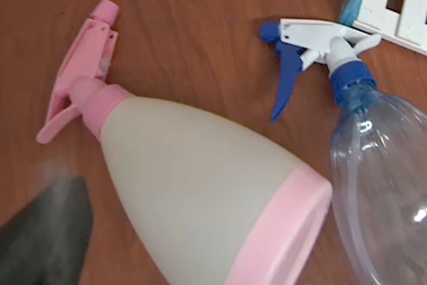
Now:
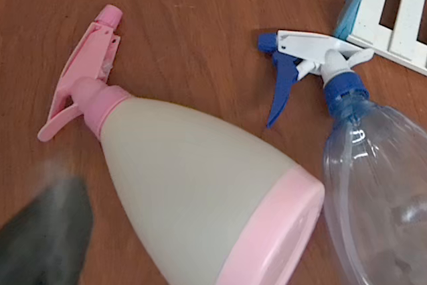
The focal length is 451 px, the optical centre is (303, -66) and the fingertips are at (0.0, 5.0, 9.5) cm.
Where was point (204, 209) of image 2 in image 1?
[207, 215]
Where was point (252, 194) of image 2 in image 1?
[258, 195]
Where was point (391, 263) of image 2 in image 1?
[402, 262]
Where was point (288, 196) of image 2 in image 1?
[295, 197]
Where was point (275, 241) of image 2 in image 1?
[283, 243]
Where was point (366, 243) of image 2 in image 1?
[376, 238]
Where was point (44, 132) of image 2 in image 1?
[43, 134]
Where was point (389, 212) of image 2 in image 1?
[399, 210]
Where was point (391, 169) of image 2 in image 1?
[401, 160]
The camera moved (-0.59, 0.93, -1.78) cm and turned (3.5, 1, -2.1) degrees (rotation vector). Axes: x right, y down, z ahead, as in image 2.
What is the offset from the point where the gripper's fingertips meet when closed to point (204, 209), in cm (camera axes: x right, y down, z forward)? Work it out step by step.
In image 1: (207, 215)
Lens distortion: small
Corrected for the turn = (207, 215) rotated by (-3.5, -1, 2.1) degrees = (183, 252)
Disparity in y = 252 - 209 = 43 px
Pixels from centre = 252 - (-66) = 318 px
Depth = (focal length * move down - pixels from centre * move ahead) / disparity = (451 * 0.93 - 318 * (-1.78)) / 43 = (419.43 - (-566.04)) / 43 = 985.47 / 43 = 22.9 cm
Right of the camera ≈ -5.0 cm
Down from the camera ≈ 13.0 cm
Offset = (right, down, depth) - fingertips = (-5.0, 13.0, 22.9) - (0.0, 5.0, 9.5) = (-5.0, 8.0, 13.4) cm
Between the fingers? no
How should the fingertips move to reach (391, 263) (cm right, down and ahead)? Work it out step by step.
In image 1: (402, 262)
Lens distortion: small
Corrected for the turn = (402, 262) rotated by (-3.5, -1, 2.1) degrees = (385, 308)
Disparity in y = 308 - 263 = 45 px
Pixels from centre = 308 - (-66) = 374 px
Depth = (focal length * move down - pixels from centre * move ahead) / disparity = (451 * 0.93 - 374 * (-1.78)) / 45 = (419.43 - (-665.72)) / 45 = 1085.15 / 45 = 24.1 cm
Right of the camera ≈ 4.7 cm
Down from the camera ≈ 16.5 cm
Offset = (right, down, depth) - fingertips = (4.7, 16.5, 24.1) - (0.0, 5.0, 9.5) = (4.7, 11.5, 14.6) cm
Between the fingers? no
